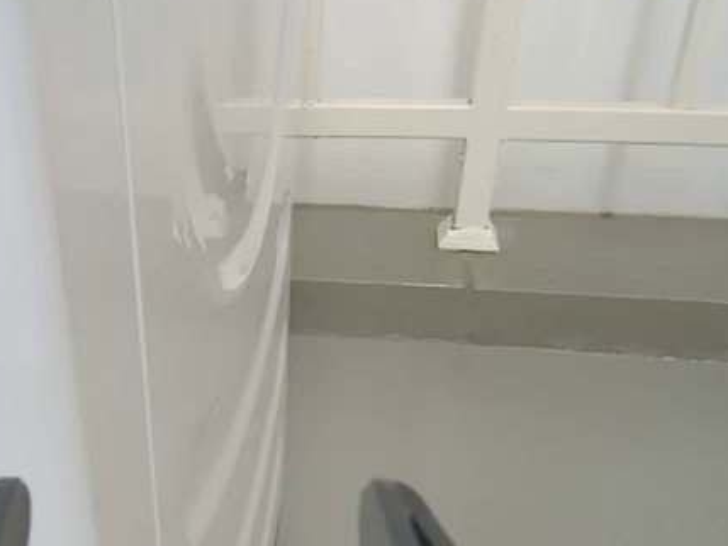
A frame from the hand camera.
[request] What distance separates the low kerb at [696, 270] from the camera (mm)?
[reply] 1034 mm.
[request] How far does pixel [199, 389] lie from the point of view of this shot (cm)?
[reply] 28.6 cm.
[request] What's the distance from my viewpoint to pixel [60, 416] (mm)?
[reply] 170 mm.
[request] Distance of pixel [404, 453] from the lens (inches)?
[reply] 30.3 in.
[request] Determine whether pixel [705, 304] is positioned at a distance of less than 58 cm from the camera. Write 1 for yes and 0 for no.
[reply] 0
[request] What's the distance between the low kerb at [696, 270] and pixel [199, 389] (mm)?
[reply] 856 mm.
